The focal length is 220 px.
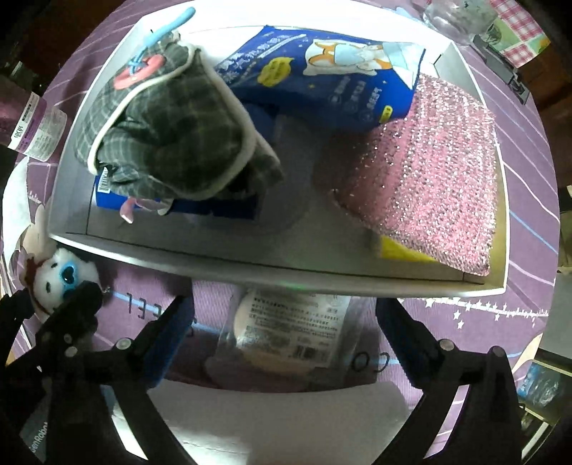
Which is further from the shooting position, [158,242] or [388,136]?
[158,242]

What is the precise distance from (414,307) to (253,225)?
101 millimetres

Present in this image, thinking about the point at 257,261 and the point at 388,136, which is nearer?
the point at 388,136

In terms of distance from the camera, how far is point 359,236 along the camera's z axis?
0.10 m

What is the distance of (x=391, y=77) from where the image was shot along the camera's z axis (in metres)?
0.07

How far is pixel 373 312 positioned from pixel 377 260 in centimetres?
2.8

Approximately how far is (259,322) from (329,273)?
4.3cm

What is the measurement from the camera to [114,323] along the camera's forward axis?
105 mm

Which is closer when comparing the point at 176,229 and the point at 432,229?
the point at 432,229

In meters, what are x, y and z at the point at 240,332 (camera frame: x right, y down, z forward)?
(-0.022, 0.050, 0.105)

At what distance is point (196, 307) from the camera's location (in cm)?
10.6

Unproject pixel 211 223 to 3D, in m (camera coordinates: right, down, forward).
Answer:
(-0.036, -0.006, 0.105)

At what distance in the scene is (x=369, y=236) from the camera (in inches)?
4.04

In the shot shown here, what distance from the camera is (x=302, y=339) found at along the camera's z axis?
0.343 ft

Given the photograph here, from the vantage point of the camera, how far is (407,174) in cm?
7.7

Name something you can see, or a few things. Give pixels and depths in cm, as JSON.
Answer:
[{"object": "packaged puff", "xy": [286, 329], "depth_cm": 10.5}, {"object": "sponge", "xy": [428, 171], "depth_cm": 7.4}]

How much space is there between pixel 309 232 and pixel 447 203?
2.56 inches

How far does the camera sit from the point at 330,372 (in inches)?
4.04
